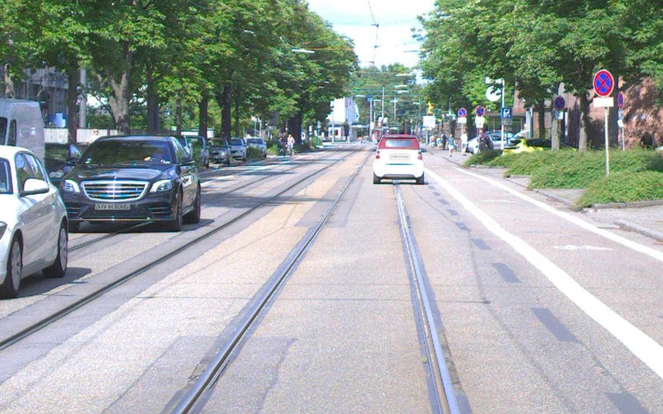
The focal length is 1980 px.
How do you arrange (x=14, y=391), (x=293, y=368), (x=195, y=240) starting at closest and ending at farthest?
(x=14, y=391), (x=293, y=368), (x=195, y=240)

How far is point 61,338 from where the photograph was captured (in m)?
14.6

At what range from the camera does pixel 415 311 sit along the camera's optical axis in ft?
55.5

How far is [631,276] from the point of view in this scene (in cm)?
2178

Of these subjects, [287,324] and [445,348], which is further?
[287,324]

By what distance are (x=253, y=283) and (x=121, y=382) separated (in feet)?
26.3

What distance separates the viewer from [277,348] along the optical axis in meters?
13.9

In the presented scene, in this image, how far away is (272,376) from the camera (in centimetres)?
1231

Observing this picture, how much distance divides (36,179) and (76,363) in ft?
21.6

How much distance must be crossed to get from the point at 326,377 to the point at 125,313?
459 cm

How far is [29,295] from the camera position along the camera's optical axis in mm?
18263

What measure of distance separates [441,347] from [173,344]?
1.94m

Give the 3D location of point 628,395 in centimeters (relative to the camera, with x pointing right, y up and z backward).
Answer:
(176, -111, -1173)

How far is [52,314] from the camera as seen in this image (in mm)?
16567

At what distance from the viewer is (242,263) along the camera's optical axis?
2301 centimetres

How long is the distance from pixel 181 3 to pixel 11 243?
172 feet

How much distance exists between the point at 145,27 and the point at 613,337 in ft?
167

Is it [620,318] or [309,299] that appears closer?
[620,318]

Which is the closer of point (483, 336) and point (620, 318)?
point (483, 336)

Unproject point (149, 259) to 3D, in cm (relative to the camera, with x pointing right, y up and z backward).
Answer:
(-222, -63, -2411)

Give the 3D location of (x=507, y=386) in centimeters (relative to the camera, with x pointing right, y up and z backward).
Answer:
(106, -108, -1198)

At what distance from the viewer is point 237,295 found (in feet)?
60.7

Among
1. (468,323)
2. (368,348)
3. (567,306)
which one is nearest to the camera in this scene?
(368,348)
